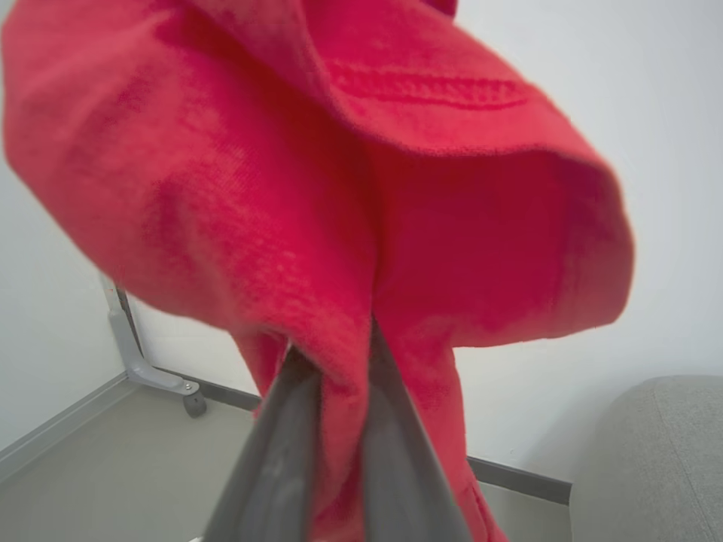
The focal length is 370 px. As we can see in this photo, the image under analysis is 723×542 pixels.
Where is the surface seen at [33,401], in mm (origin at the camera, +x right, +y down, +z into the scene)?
(-680, 269, 713)

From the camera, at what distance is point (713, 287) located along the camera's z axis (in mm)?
424

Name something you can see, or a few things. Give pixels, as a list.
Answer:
- garment (324, 189)

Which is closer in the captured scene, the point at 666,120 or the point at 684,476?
the point at 684,476

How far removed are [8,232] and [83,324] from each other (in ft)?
0.783

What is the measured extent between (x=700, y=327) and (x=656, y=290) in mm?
69

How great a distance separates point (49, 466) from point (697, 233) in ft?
3.819

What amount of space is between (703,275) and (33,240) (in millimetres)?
1084

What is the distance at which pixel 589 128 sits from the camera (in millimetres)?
430

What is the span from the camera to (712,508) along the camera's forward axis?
25.6 centimetres

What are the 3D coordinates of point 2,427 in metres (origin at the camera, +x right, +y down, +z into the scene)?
(-0.705, 0.305, 0.662)

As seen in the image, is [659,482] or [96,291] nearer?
[659,482]

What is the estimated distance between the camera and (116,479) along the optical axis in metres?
0.677

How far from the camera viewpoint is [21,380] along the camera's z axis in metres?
0.693

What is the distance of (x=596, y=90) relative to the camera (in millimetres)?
417

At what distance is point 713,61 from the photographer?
1.207 feet

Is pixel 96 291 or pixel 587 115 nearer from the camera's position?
pixel 587 115

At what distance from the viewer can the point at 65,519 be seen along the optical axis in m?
0.595
